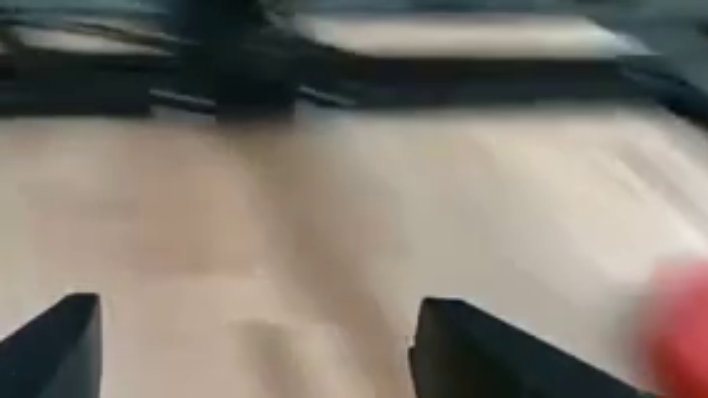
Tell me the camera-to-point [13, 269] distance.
16.4 in
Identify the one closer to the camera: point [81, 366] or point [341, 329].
Point [81, 366]
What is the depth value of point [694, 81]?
28.7 in
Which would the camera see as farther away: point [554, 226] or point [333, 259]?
Point [554, 226]
